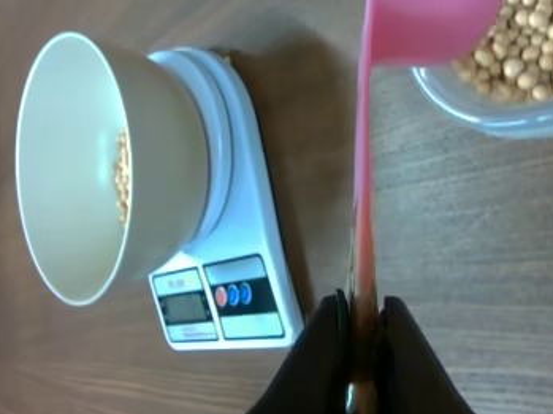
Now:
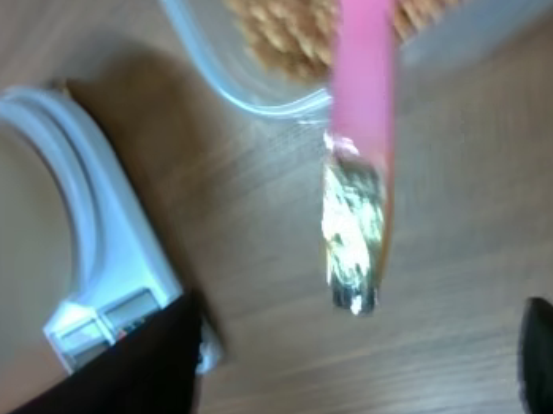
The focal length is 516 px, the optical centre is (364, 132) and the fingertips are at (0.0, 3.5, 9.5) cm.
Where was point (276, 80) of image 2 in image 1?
[473, 90]
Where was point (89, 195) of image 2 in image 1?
[230, 154]
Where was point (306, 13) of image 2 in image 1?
[510, 36]
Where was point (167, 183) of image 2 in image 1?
[299, 162]
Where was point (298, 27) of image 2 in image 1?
[502, 47]
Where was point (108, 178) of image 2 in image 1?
[248, 143]
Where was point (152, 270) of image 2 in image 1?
[268, 238]
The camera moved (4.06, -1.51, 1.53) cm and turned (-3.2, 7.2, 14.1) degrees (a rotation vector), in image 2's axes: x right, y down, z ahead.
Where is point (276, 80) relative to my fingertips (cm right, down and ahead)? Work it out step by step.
Match in image 1: (473, 90)
Lens distortion: small
Corrected for the turn = (473, 90) rotated by (3.2, -7.2, -14.1) degrees = (391, 45)
Parallax in x = 391 - 276 = 115 px
Pixels from centre = 391 - 364 = 27 px
Depth = (focal length × move right - pixels from centre × move ahead) / parallax = (516 × 4.06 - 27 × 1.53) / 115 = (2094.96 - 41.31) / 115 = 2053.65 / 115 = 17.9 cm
Right of the camera = (x - centre x) × depth / focal length = (276 - 364) × 17.9 / 516 = -3.1 cm
Down from the camera = (y - centre y) × depth / focal length = (80 - 132) × 17.9 / 516 = -1.8 cm
Offset = (right, down, depth) - fingertips = (-3.1, -1.8, 17.9) - (0.0, 3.5, 9.5) = (-3.1, -5.3, 8.4) cm
Would closing now pinch that exact spot? no
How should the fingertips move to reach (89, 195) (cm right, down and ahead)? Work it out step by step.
Match in image 1: (230, 154)
Lens distortion: small
Corrected for the turn = (230, 154) rotated by (3.2, -7.2, -14.1) degrees = (166, 167)
Parallax in x = 166 - 89 = 77 px
Pixels from centre = 166 - 364 = -198 px
Depth = (focal length × move right - pixels from centre × move ahead) / parallax = (516 × 4.06 - (-198) × 1.53) / 77 = (2094.96 - (-302.94)) / 77 = 2397.9 / 77 = 31.1 cm
Right of the camera ≈ -16.8 cm
Down from the camera ≈ 3.8 cm
Offset = (right, down, depth) - fingertips = (-16.8, 3.8, 31.1) - (0.0, 3.5, 9.5) = (-16.8, 0.3, 21.6) cm
Would closing now pinch that exact spot? no
